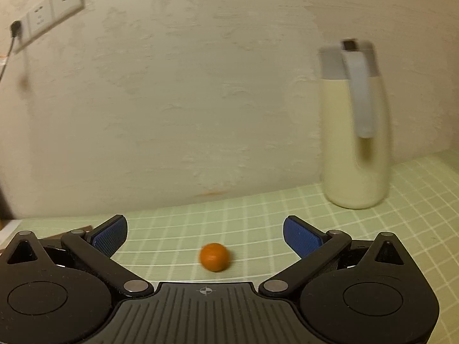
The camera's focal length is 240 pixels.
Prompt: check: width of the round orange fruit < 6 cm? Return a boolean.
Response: True

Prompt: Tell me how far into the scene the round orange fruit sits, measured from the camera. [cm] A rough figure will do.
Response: I'd estimate 30 cm.

